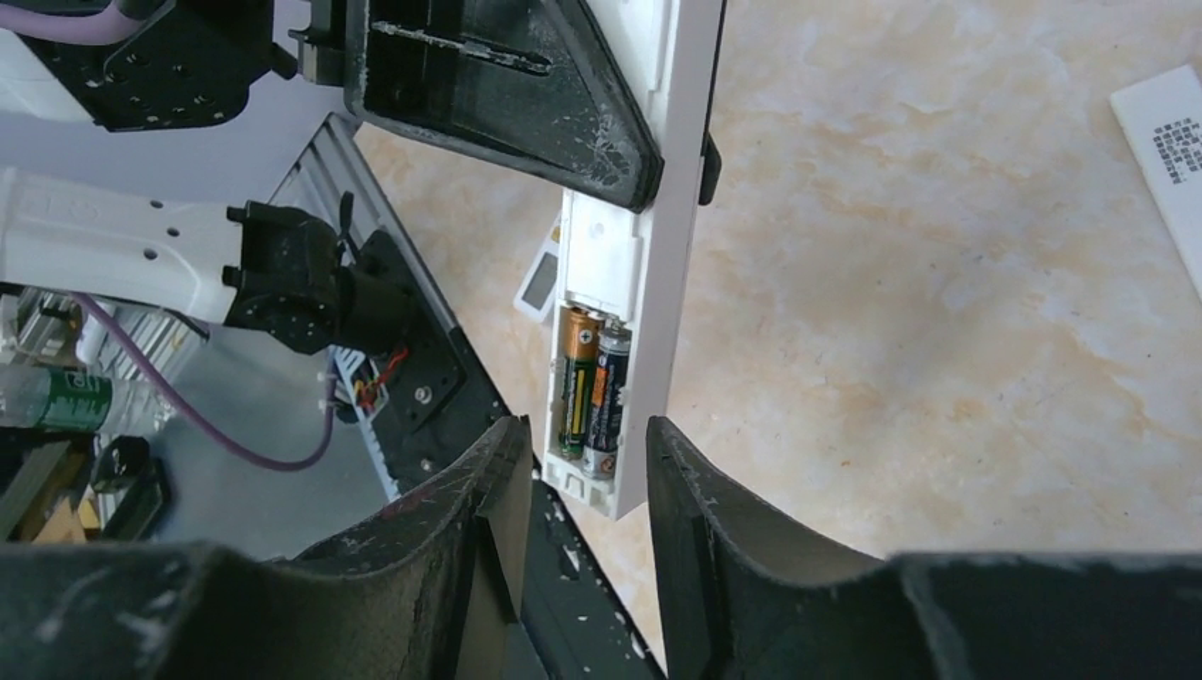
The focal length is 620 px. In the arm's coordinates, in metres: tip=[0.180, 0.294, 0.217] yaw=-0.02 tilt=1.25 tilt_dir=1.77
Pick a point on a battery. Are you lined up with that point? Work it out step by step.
Battery: at (598, 463)
Going straight down, the gripper lands at: (622, 438)
Gap right in the picture ≈ -0.010 m
Gap up in the picture ≈ -0.006 m
Picture right, in the arm's axes = (cos(yaw), sin(yaw)) = (cos(-0.02), sin(-0.02)) = (1.000, -0.020)
Picture up, in the arm's axes = (-sin(yaw), cos(yaw)) = (0.020, 1.000)
Move = gap right × picture right + gap up × picture up = -0.010 × (1.000, -0.020) + (-0.006) × (0.020, 1.000) = (-0.010, -0.006) m
Target = tip + move = (0.180, 0.294) + (-0.010, -0.006) = (0.170, 0.288) m
Length of the move = √((-0.010)² + (-0.006)²) = 0.012 m
Lined up (within 0.02 m)? 0.012 < 0.02, so yes
